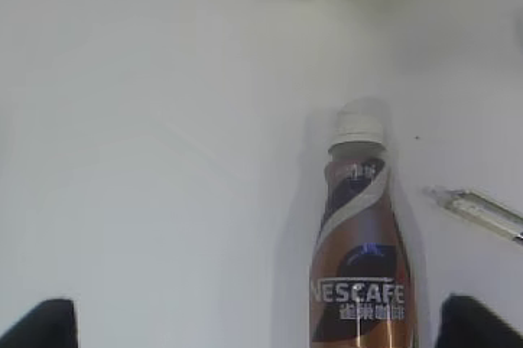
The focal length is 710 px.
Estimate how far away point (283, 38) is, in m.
0.454
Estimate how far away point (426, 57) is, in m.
0.449
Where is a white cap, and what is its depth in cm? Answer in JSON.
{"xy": [353, 126], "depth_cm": 40.8}
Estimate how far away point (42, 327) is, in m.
0.104
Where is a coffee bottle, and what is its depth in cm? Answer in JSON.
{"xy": [363, 303], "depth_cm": 36.8}
